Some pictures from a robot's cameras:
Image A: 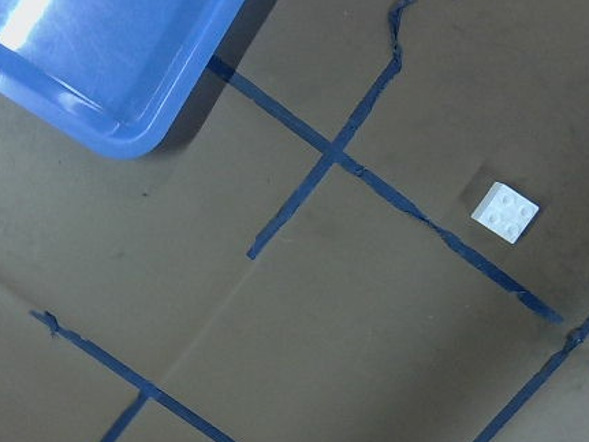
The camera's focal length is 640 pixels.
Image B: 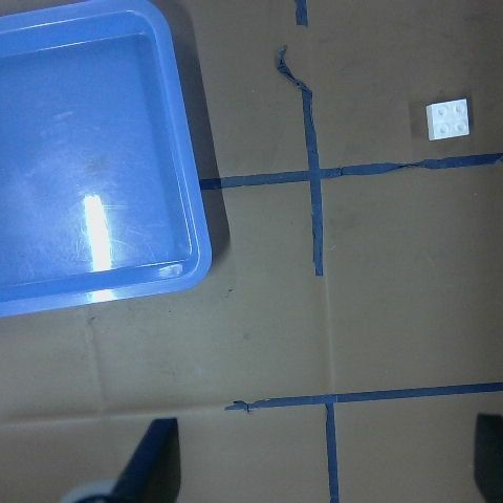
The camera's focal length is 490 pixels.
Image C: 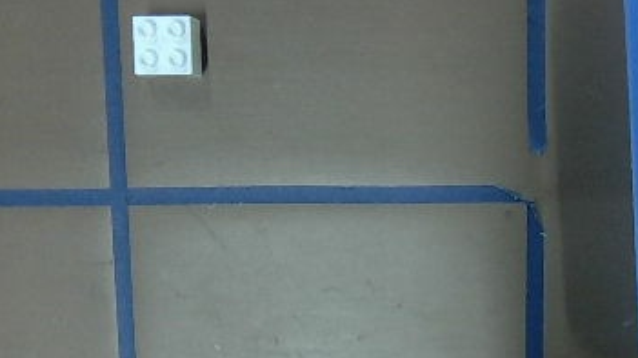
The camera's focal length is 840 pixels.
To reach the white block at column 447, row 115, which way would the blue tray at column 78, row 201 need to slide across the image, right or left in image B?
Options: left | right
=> right
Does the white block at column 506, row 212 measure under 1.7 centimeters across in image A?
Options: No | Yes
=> No
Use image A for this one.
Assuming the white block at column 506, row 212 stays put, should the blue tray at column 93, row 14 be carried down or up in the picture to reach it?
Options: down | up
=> down
